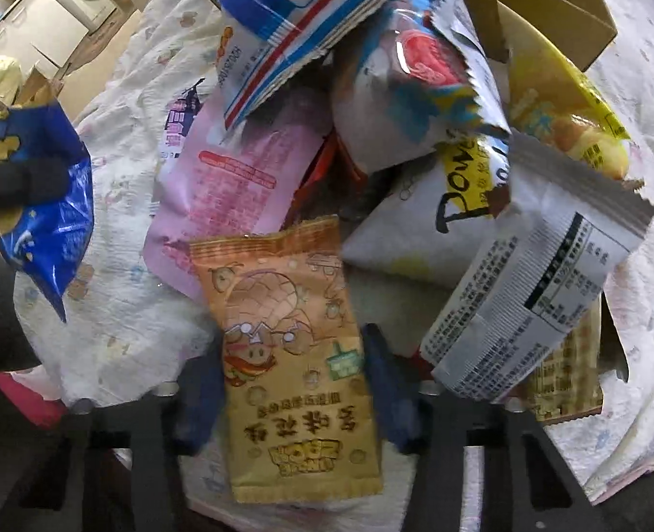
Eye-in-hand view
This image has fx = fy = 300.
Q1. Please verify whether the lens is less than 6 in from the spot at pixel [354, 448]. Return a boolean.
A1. True

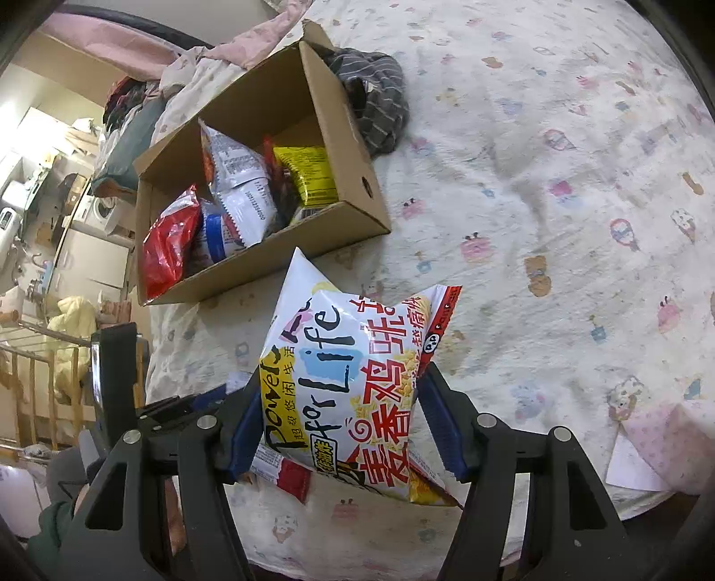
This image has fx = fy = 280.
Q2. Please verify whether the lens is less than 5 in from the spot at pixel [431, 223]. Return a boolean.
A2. False

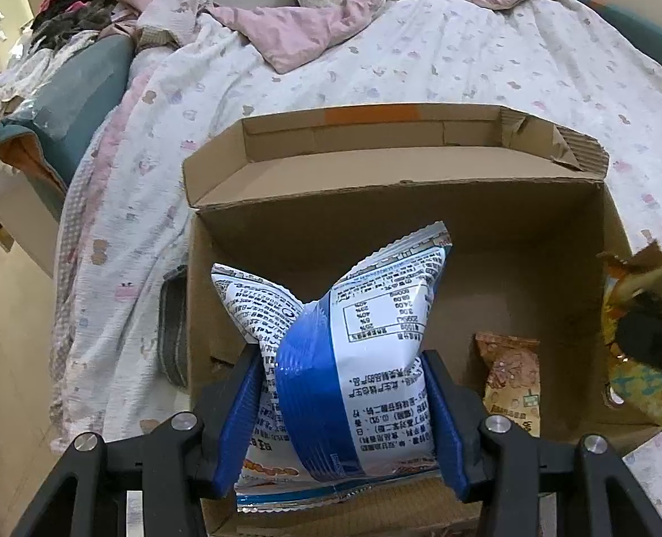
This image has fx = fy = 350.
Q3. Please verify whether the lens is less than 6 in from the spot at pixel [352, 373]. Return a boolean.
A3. True

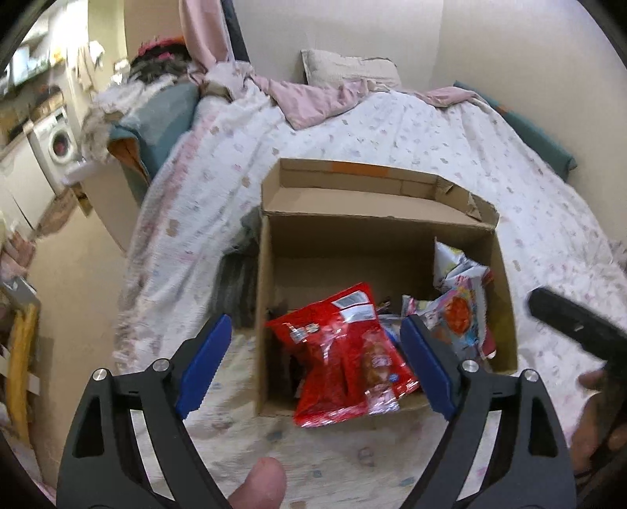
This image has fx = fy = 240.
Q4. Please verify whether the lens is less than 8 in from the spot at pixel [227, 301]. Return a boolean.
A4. False

